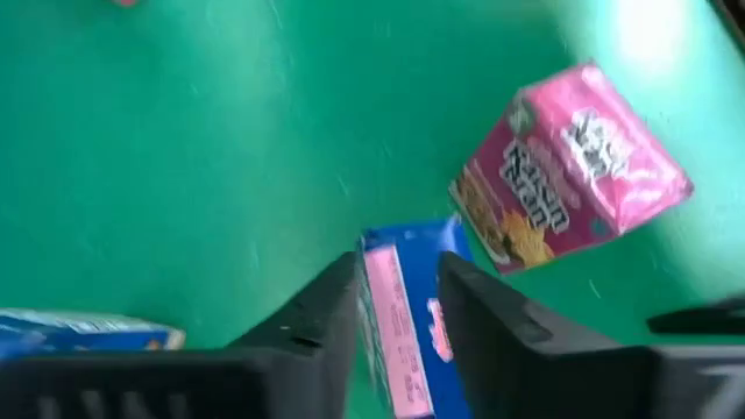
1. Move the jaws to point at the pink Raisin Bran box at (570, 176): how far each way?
right by 72 mm, then up by 14 mm
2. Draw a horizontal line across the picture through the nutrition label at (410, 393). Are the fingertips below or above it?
above
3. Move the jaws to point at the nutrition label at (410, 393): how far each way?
right by 2 mm, then down by 40 mm
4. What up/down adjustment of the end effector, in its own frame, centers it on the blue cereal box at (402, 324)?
down by 23 mm
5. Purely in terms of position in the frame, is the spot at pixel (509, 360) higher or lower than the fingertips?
lower
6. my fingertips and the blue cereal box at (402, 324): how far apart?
24 mm
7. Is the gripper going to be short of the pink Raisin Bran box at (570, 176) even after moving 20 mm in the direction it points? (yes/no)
yes
